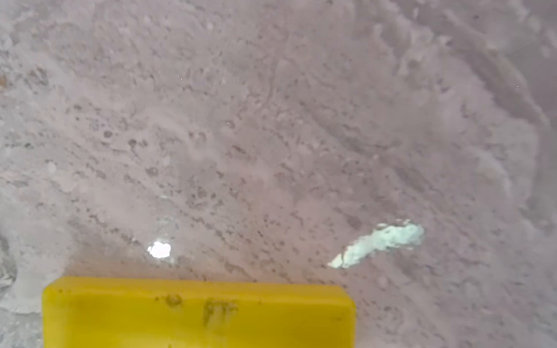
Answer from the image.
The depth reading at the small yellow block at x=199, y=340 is 4.1in.
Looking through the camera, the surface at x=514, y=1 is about 5.1in away.
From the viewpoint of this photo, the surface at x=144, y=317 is 4.0in away.
